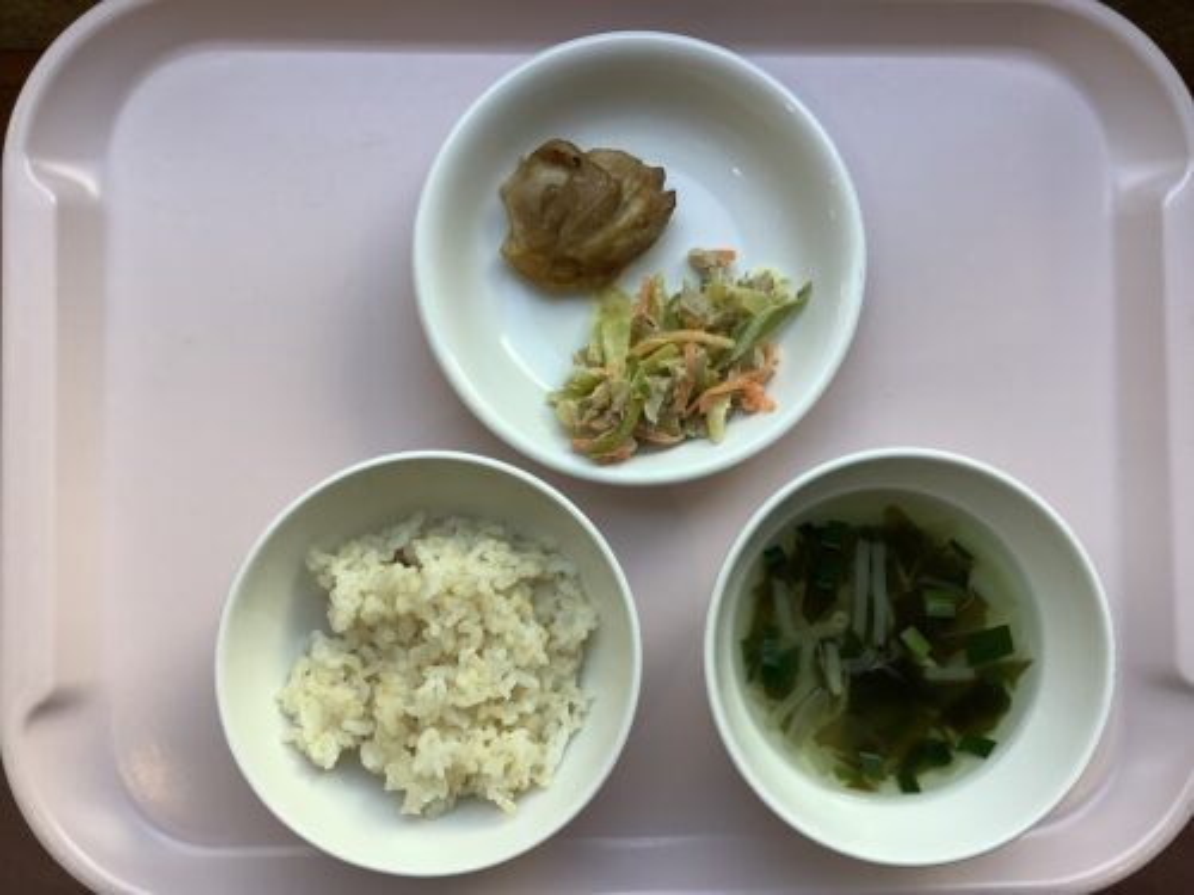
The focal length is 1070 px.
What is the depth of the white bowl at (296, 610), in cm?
34.4
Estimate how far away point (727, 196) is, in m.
0.340
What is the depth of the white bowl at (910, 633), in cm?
34.4
